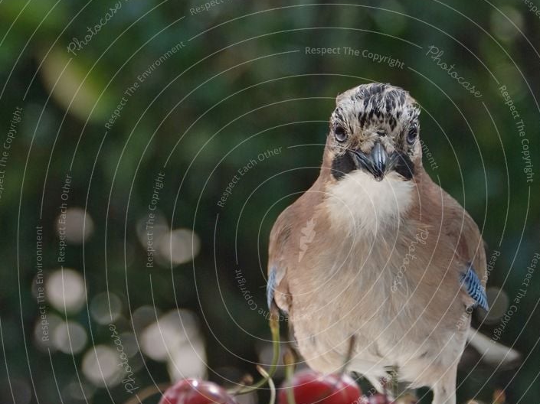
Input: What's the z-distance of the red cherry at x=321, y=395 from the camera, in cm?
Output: 39.4 centimeters, roughly.
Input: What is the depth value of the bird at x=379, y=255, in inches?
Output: Roughly 20.5 inches from the viewpoint.
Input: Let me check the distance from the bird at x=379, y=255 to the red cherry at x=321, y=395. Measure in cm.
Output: The distance is about 13.5 centimeters.
